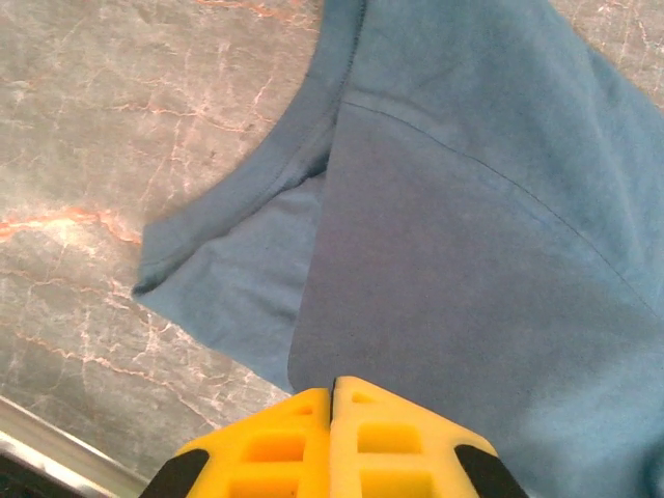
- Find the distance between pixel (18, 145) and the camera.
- Roughly 20.4 cm.
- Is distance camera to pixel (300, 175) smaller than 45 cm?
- Yep.
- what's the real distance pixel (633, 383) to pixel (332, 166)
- Roughly 19.8 cm.
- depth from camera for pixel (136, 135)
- Roughly 20.4 cm.
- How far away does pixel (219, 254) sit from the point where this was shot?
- Roughly 21.4 cm.
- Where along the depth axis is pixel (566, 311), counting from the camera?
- Roughly 21.5 cm.
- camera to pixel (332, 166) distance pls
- Roughly 20.9 cm.
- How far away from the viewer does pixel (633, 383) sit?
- Roughly 21.7 cm.
